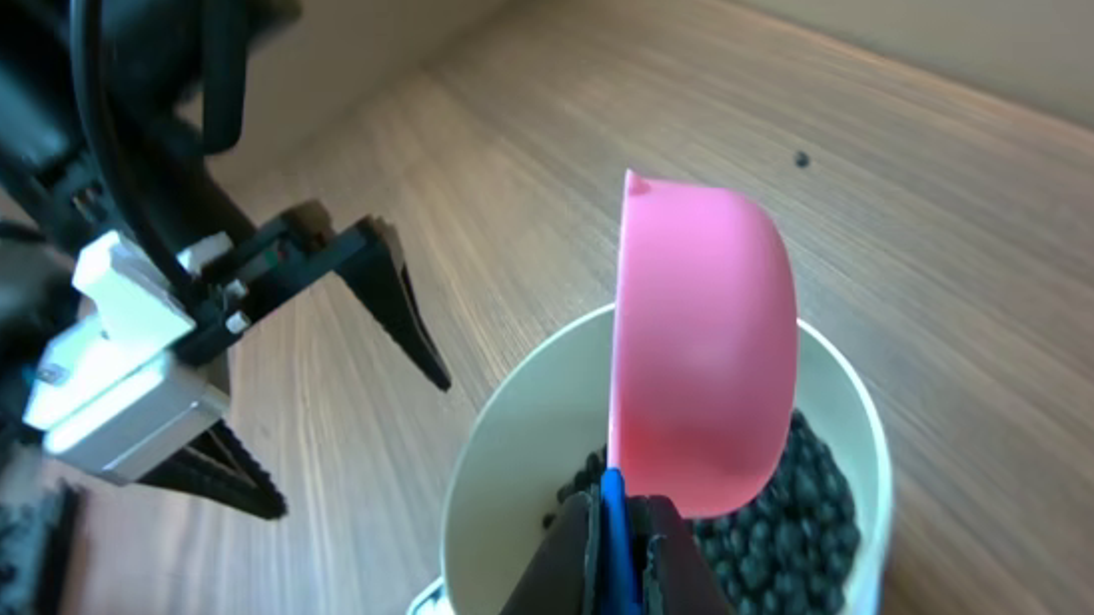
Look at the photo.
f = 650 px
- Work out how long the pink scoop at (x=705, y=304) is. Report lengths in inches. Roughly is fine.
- 3 in
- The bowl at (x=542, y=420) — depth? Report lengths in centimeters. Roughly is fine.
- 30 cm
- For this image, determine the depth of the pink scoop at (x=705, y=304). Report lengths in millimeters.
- 124 mm
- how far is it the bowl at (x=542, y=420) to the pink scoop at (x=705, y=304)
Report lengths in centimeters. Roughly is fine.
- 19 cm
